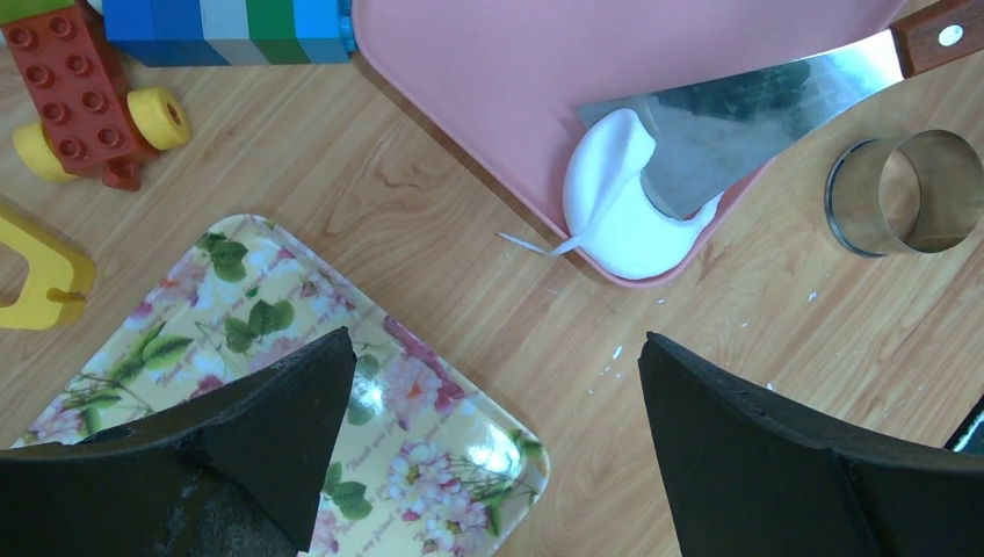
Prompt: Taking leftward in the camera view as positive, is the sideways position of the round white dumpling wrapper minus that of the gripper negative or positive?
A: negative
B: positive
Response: A

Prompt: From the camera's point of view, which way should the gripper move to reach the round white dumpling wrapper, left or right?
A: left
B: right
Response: B

